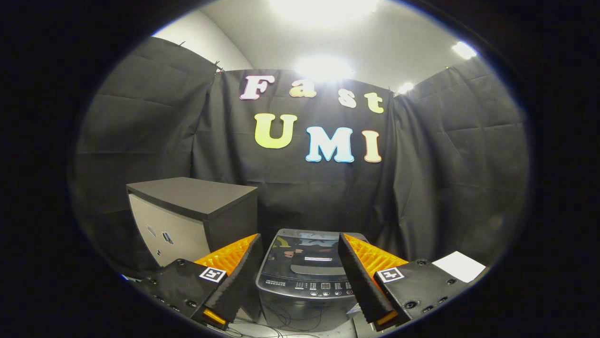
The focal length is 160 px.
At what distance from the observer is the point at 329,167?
47.2 cm

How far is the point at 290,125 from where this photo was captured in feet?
1.57

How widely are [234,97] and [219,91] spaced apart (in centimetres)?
8.9

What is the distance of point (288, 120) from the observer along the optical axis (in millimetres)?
478

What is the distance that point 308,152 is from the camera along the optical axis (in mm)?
474

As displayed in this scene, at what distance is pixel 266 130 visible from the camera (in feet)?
1.54

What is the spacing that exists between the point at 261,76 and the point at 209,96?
21.7 cm

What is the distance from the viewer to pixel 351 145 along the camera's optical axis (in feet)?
1.59

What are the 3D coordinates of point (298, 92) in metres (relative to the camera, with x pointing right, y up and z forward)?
(-0.009, 0.309, 0.487)

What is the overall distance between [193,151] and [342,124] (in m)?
0.52

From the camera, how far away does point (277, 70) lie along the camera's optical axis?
49.8cm

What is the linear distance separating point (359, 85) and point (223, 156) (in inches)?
23.20

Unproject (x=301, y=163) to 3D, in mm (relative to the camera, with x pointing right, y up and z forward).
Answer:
(6, 20, 469)

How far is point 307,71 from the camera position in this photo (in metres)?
0.51

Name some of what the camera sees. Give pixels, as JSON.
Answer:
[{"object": "low cabinet", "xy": [186, 221]}, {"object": "white sheet", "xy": [459, 265]}, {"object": "pale floor", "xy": [338, 333]}, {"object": "washing machine", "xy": [305, 278]}]
